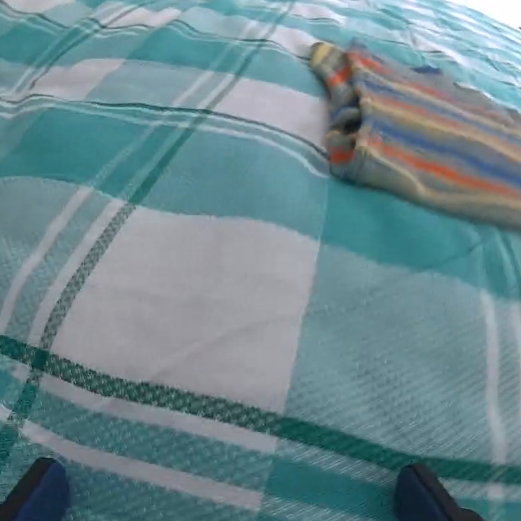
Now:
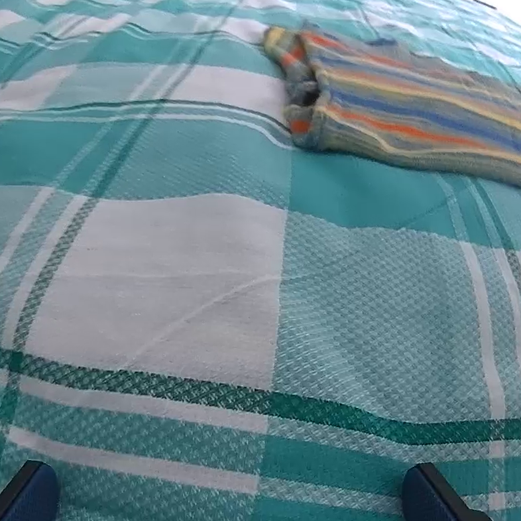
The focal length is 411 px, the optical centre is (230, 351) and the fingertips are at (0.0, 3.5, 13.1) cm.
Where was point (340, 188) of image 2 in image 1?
[372, 225]
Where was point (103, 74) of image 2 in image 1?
[149, 74]
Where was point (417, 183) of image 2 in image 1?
[446, 228]
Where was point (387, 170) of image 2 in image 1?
[419, 211]
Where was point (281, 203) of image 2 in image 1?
[314, 234]
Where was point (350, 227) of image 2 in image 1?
[377, 264]
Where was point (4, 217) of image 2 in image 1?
[40, 212]
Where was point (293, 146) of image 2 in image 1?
[330, 176]
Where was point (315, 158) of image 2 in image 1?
[351, 191]
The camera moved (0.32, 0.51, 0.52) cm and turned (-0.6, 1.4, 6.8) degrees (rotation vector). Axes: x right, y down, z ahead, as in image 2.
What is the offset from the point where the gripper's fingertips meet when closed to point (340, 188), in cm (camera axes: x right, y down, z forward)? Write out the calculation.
Same point in image 1: (372, 225)
Lens distortion: too large to triangulate
Depth by eye ≈ 15.6 cm
Right of the camera ≈ 4.6 cm
Down from the camera ≈ -6.7 cm
Offset = (right, down, depth) - fingertips = (4.6, -6.7, 15.6) - (0.0, 3.5, 13.1) = (4.6, -10.2, 2.5) cm
Between the fingers? no
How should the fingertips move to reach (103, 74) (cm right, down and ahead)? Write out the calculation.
Same point in image 1: (149, 74)
Lens distortion: too large to triangulate
Depth by eye ≈ 23.3 cm
Right of the camera ≈ -9.0 cm
Down from the camera ≈ -19.6 cm
Offset = (right, down, depth) - fingertips = (-9.0, -19.6, 23.3) - (0.0, 3.5, 13.1) = (-9.0, -23.1, 10.2) cm
Between the fingers? no
